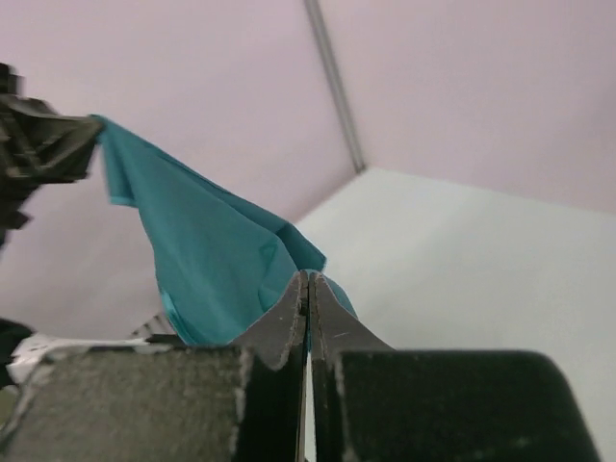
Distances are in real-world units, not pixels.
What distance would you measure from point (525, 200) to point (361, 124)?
0.467m

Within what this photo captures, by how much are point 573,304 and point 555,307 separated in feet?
0.081

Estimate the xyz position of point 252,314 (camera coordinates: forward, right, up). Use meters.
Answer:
(0.218, -0.034, -0.048)

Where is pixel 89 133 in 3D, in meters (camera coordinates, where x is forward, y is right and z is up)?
(0.369, -0.221, 0.099)

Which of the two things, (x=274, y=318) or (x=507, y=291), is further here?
(x=507, y=291)

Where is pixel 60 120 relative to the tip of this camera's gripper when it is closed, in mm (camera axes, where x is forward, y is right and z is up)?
(227, -255, 131)

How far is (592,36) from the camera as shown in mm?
555

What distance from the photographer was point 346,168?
1177 millimetres

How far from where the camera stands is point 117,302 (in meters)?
0.849

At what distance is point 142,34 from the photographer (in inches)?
28.90

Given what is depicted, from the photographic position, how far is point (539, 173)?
75.1 cm

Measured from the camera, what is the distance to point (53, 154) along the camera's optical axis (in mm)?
380

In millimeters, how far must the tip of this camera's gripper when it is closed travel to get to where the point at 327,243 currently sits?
760

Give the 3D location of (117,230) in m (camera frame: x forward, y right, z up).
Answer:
(0.805, -0.420, 0.003)

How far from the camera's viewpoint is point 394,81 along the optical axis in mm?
864

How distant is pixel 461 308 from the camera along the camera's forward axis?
25.11 inches

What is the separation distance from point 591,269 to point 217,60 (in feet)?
2.775

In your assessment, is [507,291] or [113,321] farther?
[113,321]

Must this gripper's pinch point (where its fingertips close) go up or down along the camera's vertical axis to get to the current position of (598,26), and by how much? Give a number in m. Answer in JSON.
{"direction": "up", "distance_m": 0.322}

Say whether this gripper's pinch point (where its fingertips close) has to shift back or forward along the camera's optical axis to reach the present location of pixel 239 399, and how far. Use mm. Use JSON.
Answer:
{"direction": "back", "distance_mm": 118}

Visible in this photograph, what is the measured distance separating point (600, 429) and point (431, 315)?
268 mm

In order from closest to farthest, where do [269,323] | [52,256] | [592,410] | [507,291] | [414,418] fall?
[414,418] → [269,323] → [592,410] → [507,291] → [52,256]

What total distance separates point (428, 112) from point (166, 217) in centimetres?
76.7

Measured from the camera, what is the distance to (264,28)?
88.3 cm

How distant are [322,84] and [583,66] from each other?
619mm

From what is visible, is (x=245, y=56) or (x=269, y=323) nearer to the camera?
(x=269, y=323)

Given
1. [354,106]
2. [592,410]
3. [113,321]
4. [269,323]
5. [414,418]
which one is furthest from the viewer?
[354,106]
